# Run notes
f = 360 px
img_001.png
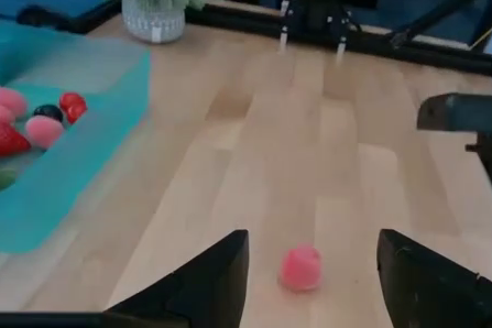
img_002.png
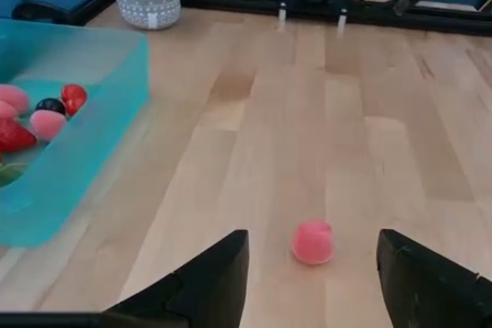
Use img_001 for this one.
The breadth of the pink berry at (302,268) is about 30 mm.
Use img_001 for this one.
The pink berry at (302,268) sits 261 mm from the camera.
